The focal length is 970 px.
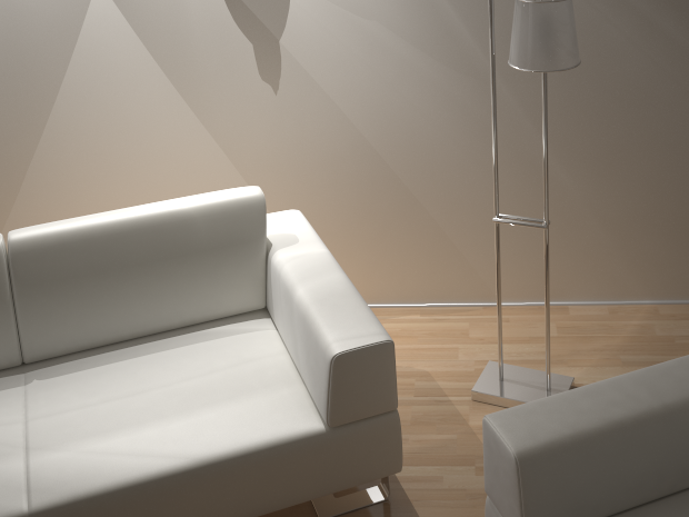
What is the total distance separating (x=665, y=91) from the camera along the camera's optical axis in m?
3.28

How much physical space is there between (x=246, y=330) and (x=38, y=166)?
4.14 feet

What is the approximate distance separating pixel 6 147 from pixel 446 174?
64.1 inches

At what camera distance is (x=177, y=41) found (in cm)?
341

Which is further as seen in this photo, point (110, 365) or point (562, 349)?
point (562, 349)

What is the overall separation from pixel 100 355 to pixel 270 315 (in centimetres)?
49

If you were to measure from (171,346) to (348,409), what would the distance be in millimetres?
629

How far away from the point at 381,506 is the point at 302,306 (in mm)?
603

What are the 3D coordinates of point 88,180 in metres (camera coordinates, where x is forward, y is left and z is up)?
(3.70, 0.95, 0.29)

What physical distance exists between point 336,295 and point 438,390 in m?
0.75

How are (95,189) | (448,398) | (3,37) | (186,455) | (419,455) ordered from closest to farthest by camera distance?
1. (186,455)
2. (419,455)
3. (448,398)
4. (3,37)
5. (95,189)

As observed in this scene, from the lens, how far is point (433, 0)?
323cm

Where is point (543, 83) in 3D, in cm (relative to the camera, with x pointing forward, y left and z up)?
(273, -57, 49)

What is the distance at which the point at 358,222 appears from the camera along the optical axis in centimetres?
365

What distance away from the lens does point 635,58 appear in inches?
128

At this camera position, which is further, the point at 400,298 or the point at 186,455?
the point at 400,298

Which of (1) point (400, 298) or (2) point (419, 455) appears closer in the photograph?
(2) point (419, 455)

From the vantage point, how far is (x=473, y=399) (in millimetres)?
3233

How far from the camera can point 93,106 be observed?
3564mm

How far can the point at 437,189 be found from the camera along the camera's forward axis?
355cm

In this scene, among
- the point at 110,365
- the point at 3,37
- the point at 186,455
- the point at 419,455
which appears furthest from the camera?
the point at 3,37

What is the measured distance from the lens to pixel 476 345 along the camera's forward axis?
3513 millimetres

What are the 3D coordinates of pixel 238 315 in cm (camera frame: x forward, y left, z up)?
(304, 31, -16)
